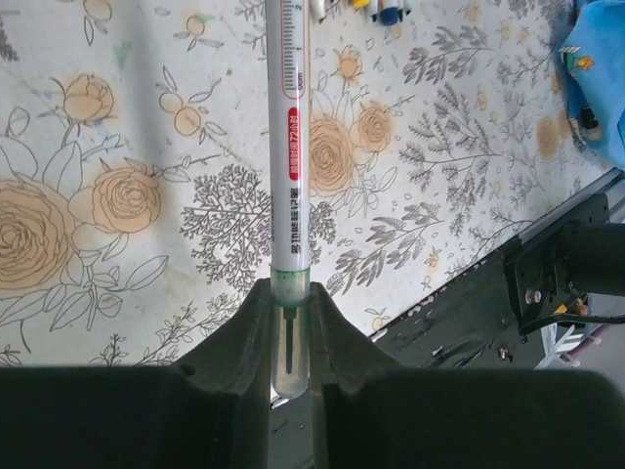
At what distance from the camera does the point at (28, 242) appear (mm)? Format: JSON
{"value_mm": 144}
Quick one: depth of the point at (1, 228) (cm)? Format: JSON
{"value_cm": 13.9}
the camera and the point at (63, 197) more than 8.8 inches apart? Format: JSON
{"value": false}
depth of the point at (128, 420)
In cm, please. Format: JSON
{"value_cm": 3.2}
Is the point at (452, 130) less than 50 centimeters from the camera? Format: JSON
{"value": true}
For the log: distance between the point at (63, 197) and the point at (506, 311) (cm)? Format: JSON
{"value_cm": 31.7}
